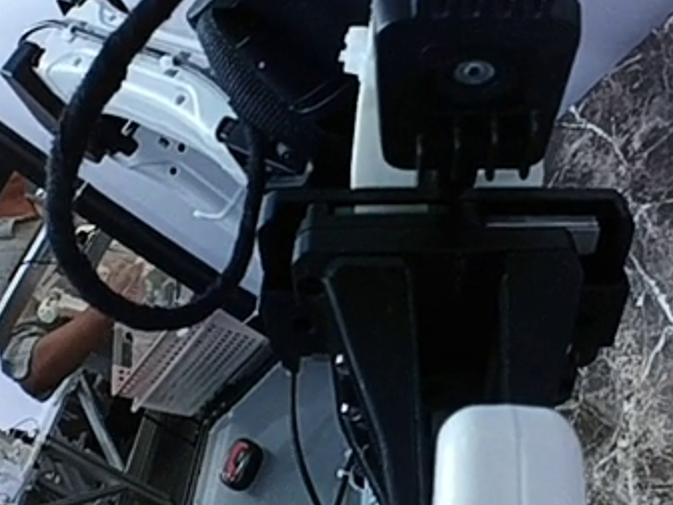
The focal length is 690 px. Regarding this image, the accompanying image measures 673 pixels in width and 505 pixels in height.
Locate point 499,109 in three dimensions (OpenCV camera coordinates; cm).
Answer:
(3.2, -2.8, 13.0)

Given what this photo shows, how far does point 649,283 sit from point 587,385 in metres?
0.083

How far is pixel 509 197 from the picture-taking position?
0.178 metres

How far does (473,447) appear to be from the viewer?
0.075 meters

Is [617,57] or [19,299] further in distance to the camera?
[19,299]

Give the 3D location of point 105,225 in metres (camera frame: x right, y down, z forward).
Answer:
(-0.296, -0.033, 0.846)

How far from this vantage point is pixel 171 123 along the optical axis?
0.352 meters

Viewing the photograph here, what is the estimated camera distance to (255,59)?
21.7 centimetres

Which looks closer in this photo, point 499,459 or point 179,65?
point 499,459

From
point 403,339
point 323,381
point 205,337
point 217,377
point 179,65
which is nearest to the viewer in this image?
point 403,339

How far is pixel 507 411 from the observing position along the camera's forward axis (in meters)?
0.077

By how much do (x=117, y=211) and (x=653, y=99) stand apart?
638 millimetres

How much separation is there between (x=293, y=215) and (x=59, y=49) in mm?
282

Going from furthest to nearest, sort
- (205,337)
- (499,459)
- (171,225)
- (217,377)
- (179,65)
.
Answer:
(217,377), (205,337), (171,225), (179,65), (499,459)

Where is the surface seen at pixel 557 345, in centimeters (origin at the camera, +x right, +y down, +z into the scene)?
(5.0, 2.1, 14.8)

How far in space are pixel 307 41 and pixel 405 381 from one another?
117mm

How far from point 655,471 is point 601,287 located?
232 mm

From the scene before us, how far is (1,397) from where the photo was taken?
10.984ft

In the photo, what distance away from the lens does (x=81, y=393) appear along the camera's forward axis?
3.659 meters

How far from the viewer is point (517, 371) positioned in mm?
146

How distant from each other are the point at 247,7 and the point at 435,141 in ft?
0.310

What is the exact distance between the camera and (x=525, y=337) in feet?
0.493

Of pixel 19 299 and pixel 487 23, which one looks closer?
pixel 487 23
